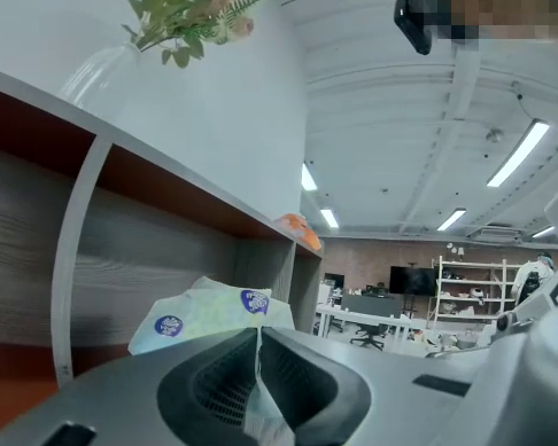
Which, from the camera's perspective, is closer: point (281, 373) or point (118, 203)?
point (281, 373)

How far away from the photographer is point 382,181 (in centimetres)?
301.5

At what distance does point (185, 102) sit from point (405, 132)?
2576 millimetres

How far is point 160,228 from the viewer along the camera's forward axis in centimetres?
22.2

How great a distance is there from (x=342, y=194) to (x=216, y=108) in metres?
3.777

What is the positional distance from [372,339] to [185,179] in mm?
4096

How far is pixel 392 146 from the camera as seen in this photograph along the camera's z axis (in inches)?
84.73

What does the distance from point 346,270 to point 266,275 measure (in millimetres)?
5672

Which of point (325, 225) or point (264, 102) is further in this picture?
point (325, 225)

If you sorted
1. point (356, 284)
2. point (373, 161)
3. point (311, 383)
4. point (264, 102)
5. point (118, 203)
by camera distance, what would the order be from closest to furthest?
point (311, 383)
point (118, 203)
point (264, 102)
point (373, 161)
point (356, 284)

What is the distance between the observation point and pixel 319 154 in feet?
8.621

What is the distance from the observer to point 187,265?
263 mm

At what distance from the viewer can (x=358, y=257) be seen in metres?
5.342

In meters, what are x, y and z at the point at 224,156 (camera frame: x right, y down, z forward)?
(-0.114, -0.145, 0.352)

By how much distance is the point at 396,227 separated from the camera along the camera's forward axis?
4800mm

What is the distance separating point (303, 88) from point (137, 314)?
1.280 meters

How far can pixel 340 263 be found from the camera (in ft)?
18.053

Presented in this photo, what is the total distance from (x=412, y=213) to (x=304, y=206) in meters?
2.719

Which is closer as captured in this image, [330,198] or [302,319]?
[302,319]

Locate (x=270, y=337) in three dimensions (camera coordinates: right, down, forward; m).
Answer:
(-0.004, 0.067, 0.088)

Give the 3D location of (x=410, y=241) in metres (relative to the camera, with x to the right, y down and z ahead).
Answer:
(4.210, 0.508, 4.902)

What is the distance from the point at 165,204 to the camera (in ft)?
0.656

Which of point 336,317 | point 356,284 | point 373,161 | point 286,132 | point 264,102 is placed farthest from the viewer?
point 356,284
